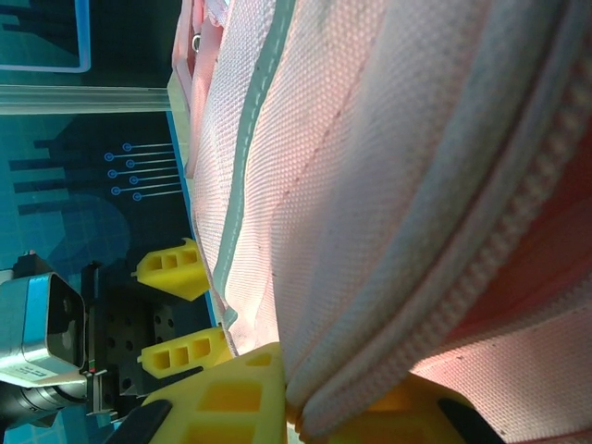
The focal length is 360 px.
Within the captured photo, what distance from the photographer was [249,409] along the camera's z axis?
0.06 m

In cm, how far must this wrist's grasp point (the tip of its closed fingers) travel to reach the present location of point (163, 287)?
18.2

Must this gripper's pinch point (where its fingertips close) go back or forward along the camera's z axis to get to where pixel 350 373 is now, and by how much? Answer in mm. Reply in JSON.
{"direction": "back", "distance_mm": 34}

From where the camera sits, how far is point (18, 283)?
0.546 ft

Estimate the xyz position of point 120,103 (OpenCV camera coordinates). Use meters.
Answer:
(-0.373, -0.259, 0.758)

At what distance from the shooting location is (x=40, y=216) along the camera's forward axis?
0.69 m

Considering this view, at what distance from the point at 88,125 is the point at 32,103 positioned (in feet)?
0.32

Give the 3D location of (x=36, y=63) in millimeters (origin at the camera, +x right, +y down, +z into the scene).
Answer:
(-455, -283, 625)

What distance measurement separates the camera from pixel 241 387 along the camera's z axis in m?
0.07

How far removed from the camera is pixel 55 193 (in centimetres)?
70.8

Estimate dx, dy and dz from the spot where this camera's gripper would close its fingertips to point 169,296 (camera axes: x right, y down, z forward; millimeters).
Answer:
(-94, 17, 170)

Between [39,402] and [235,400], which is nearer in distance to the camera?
[235,400]

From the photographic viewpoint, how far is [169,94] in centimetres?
75.1

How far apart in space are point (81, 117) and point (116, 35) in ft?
0.73

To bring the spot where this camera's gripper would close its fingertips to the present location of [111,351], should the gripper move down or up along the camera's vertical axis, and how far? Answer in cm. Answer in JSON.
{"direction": "down", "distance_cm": 4.1}

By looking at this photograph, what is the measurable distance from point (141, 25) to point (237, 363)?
0.67 meters

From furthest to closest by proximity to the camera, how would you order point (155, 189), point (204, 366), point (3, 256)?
point (155, 189)
point (3, 256)
point (204, 366)

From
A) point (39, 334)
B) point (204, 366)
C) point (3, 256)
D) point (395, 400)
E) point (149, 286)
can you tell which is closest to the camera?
point (395, 400)

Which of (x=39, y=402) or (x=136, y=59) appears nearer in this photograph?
(x=39, y=402)

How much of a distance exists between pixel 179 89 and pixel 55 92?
0.25m

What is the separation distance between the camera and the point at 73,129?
2.405 ft

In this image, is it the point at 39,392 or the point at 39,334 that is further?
the point at 39,392

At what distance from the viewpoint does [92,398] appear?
8.23 inches

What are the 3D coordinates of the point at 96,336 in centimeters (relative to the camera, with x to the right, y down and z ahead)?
(-12.0, 6.6, 21.5)

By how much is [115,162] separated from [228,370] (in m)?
0.80

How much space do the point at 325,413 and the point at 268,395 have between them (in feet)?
0.04

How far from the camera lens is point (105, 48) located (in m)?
0.63
